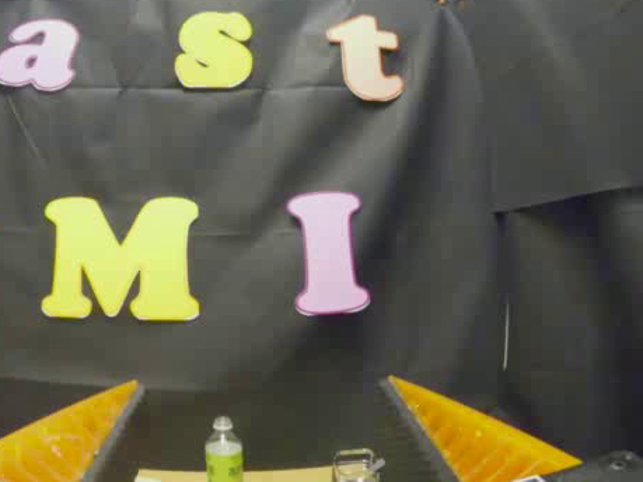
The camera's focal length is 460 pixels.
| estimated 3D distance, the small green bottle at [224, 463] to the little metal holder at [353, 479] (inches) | 8.5 |
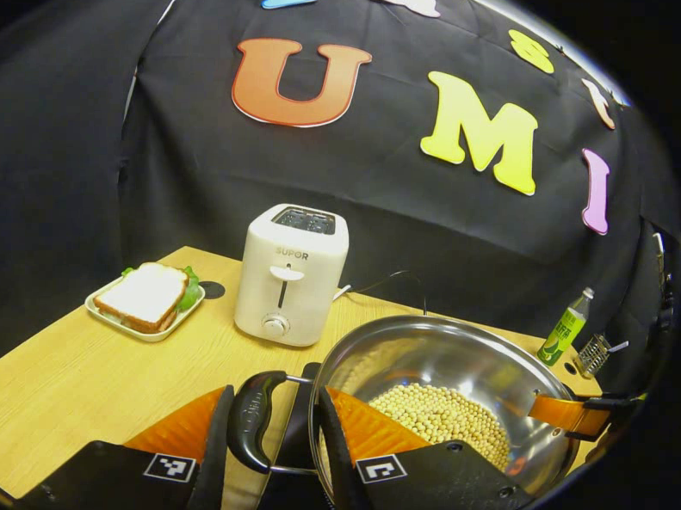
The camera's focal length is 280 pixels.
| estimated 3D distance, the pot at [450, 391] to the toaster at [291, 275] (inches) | 8.7 |
